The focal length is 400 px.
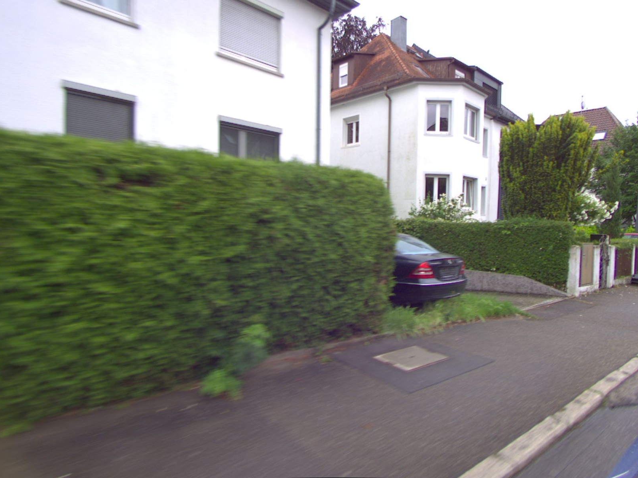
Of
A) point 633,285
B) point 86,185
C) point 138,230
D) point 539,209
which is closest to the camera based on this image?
point 86,185

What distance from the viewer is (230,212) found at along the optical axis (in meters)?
3.42

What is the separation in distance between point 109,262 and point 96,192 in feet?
1.59

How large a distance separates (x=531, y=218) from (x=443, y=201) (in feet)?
17.8

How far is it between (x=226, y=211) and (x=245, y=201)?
21 centimetres

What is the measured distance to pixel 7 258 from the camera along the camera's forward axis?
8.47 feet

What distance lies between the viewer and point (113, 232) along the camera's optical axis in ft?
9.55

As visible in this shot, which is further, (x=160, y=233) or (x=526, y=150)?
(x=526, y=150)

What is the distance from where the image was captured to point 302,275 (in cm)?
411

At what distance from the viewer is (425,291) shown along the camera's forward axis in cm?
640

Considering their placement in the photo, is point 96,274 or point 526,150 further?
point 526,150

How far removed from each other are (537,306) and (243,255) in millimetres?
7076

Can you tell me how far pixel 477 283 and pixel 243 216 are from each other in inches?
374

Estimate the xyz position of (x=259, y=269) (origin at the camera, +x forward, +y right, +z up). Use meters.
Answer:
(3.71, -0.55, -0.27)

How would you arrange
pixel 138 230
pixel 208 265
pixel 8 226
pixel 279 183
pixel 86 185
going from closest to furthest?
pixel 8 226
pixel 86 185
pixel 138 230
pixel 208 265
pixel 279 183

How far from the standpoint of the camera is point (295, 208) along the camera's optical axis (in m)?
3.96

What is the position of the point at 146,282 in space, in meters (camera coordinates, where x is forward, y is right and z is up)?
(3.04, -1.29, -0.31)

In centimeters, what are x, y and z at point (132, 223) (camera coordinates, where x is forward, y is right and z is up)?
(297, -136, 11)

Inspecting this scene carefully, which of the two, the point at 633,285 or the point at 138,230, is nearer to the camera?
the point at 138,230

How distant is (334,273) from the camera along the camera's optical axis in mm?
4425

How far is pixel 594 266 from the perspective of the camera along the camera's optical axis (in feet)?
33.3

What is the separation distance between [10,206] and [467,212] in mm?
15929

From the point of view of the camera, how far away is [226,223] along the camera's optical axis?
11.1 ft
